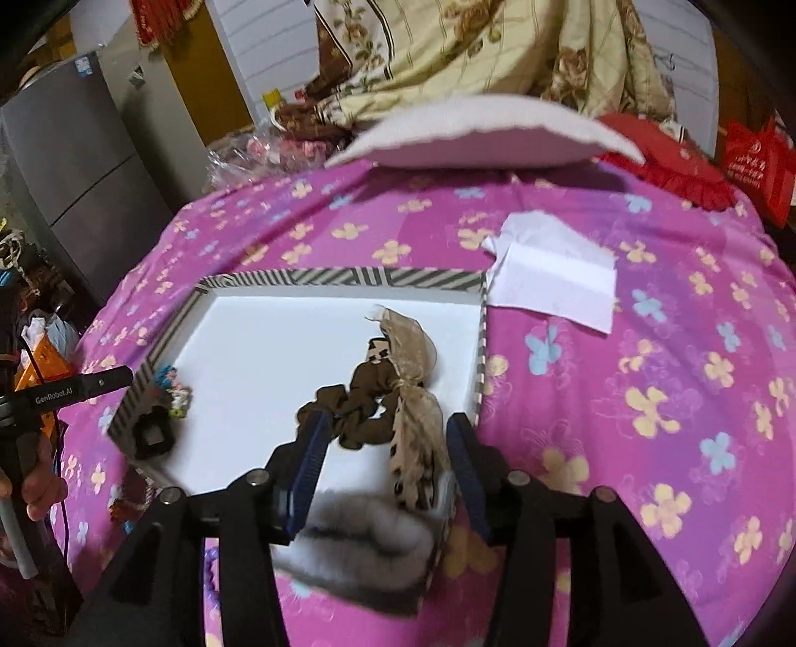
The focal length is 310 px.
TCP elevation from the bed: 6.7cm
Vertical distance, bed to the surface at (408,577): 4.0cm
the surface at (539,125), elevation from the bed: 10.2cm
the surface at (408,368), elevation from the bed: 3.3cm
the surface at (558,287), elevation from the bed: 1.7cm
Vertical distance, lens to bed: 18.8cm
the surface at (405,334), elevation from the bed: 3.5cm
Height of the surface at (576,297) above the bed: 1.6cm
